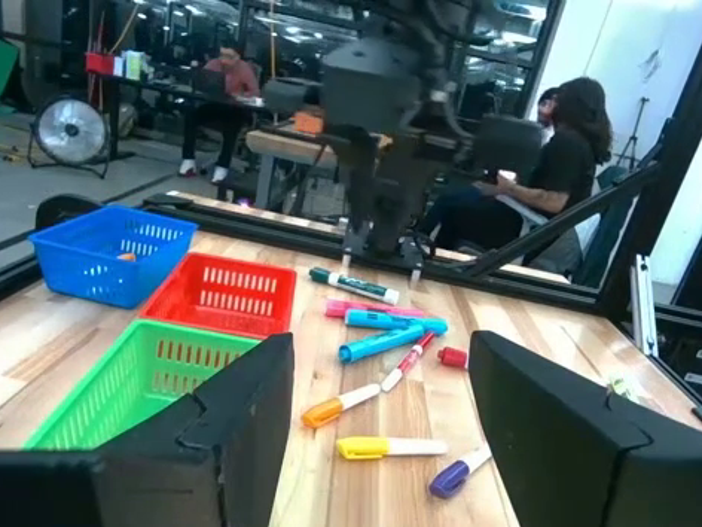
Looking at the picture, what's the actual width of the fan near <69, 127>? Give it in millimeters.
Approx. 544mm.
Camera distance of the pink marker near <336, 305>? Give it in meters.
Approx. 0.563m.
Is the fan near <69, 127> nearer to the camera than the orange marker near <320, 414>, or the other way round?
The orange marker.
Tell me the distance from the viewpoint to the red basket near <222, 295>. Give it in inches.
Approx. 20.0in.
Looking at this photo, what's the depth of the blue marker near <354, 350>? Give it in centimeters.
Approx. 46.6cm.
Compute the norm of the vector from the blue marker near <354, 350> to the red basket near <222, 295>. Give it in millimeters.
Approx. 154mm.
